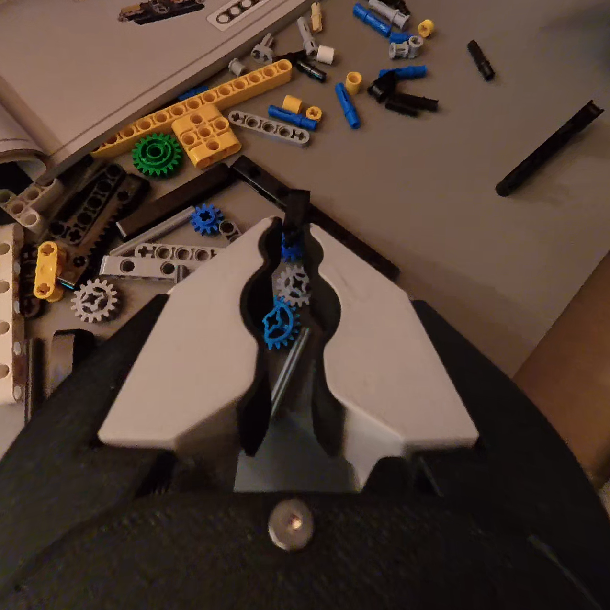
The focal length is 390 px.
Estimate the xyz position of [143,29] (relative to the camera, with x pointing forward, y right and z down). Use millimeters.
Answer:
(176, -80, -138)

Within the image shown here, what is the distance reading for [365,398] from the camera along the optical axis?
74mm

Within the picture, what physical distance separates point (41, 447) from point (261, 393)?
3.7cm

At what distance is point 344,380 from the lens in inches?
3.02

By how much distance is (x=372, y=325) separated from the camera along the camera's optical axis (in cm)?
8.9

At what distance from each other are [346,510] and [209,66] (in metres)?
0.19

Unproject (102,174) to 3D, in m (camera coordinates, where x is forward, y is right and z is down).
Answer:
(0.161, -0.088, -0.058)

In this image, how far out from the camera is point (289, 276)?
0.520 feet

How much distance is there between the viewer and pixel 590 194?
182 millimetres

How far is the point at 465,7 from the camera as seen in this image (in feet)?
0.65

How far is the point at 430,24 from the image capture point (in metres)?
0.19

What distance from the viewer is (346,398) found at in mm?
73

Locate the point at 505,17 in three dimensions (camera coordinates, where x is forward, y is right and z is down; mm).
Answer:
(199, 113, -162)

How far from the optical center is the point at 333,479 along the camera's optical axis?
15.2cm

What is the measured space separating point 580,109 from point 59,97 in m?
0.26
